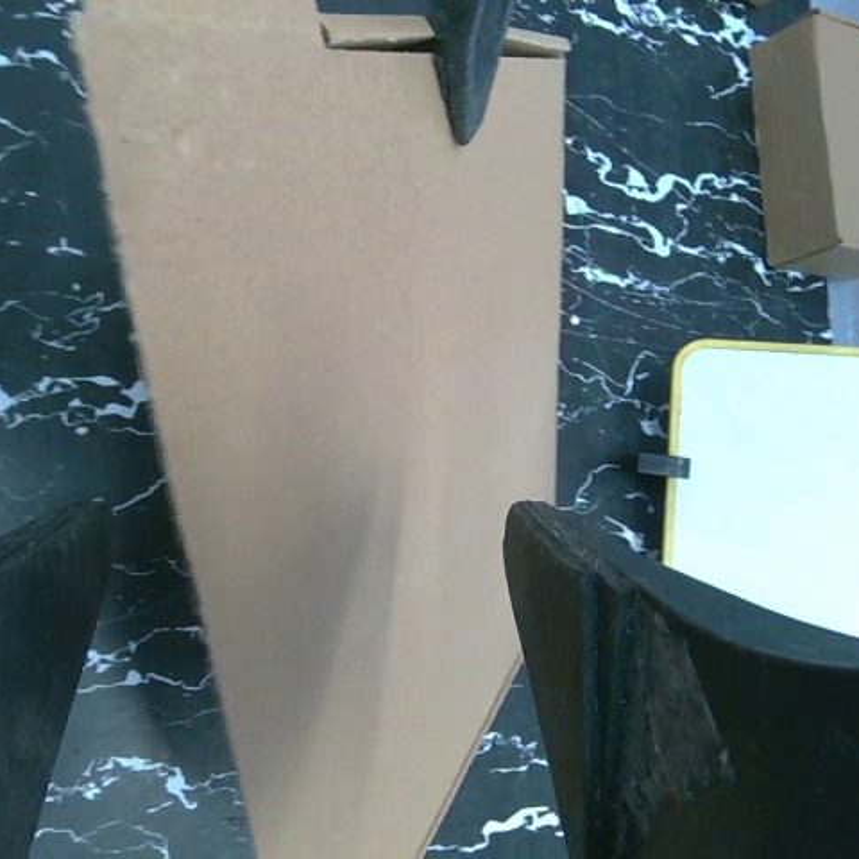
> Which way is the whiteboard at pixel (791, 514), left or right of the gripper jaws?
Right
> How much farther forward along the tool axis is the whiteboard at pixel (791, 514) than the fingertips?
14.7 centimeters
